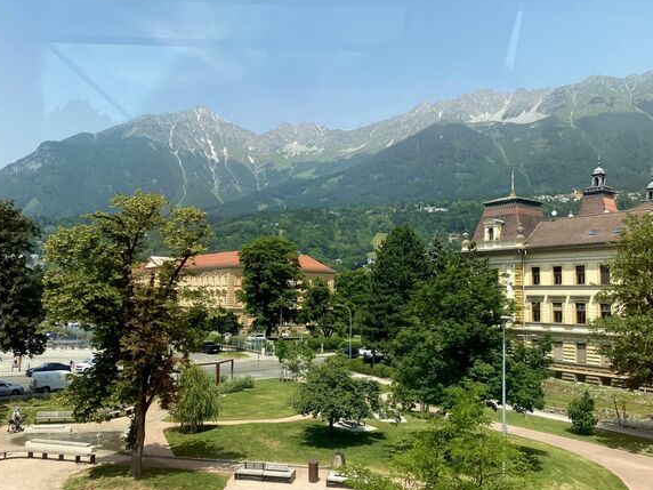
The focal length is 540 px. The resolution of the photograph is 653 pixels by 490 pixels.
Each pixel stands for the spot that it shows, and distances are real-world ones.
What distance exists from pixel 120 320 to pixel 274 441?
1054 cm

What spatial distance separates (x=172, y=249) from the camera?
21.2 metres

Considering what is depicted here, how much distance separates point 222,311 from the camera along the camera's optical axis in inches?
841

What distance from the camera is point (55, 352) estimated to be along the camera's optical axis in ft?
224

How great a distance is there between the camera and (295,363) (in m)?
36.6

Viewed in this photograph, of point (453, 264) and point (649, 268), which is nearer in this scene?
point (453, 264)

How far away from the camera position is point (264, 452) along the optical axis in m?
24.9

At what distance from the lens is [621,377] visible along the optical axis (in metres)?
48.0

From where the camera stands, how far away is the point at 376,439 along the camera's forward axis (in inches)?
1108

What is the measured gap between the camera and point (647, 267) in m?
32.4

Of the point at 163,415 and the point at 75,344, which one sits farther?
the point at 75,344

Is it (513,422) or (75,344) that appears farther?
(75,344)

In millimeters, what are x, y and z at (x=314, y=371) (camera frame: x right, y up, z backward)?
(-611, -6422, -27272)

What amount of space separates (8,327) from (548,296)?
46.2 meters

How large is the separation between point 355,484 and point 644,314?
87.1ft

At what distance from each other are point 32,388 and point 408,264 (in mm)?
37809

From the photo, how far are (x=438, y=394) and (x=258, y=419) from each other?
11997 mm

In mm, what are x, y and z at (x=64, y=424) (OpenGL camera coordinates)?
(-14873, -10179, -30233)

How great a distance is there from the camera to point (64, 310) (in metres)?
19.3

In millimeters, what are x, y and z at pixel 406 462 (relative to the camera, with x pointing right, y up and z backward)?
(1898, -5124, -12736)

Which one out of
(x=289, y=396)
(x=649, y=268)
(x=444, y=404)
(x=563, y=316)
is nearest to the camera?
(x=444, y=404)

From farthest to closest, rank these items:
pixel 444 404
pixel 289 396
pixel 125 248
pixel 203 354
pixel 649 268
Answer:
pixel 203 354, pixel 289 396, pixel 649 268, pixel 444 404, pixel 125 248

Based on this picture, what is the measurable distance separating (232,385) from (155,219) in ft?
77.2
